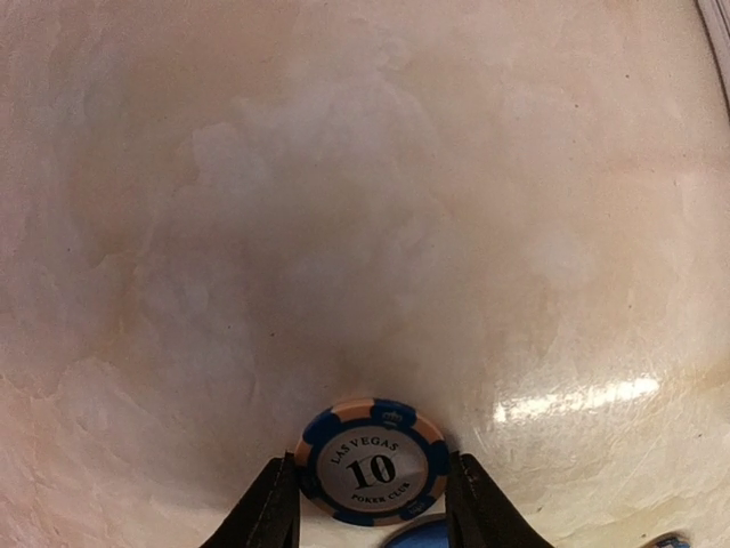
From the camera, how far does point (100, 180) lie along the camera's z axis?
8.9 cm

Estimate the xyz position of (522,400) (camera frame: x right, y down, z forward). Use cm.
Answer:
(3.9, 3.1, 9.2)

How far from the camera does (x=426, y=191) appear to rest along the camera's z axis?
3.37 inches

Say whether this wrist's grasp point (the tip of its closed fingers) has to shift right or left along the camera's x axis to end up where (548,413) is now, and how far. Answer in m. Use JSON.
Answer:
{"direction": "right", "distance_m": 0.045}

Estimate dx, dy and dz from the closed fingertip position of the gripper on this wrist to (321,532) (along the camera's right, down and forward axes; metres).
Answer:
(-0.014, 0.024, 0.006)

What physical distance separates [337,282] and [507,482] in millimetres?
71

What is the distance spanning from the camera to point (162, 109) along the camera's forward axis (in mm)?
85

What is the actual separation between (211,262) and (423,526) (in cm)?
9.1

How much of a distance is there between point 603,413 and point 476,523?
5.0cm

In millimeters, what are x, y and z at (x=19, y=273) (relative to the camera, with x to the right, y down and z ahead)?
(-109, 0, 94)

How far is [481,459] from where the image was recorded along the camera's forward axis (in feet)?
0.311

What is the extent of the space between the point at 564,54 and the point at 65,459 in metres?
0.195

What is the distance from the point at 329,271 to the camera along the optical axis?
0.089m

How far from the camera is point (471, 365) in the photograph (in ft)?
0.298

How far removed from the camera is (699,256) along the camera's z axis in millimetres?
84

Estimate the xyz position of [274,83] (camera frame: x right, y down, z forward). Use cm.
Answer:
(-2.1, -4.3, 8.3)

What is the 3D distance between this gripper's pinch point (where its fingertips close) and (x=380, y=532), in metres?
0.024

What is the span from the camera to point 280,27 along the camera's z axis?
0.081 meters

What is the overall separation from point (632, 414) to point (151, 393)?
13.4 cm

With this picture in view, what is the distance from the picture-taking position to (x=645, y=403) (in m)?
0.090

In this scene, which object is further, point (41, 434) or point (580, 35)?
point (41, 434)

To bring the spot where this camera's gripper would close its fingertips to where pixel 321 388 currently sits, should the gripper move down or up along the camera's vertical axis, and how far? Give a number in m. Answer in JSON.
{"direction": "up", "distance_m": 0.024}

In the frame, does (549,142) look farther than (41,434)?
No

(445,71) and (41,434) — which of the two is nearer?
(445,71)

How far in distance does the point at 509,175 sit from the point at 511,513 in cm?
7.0
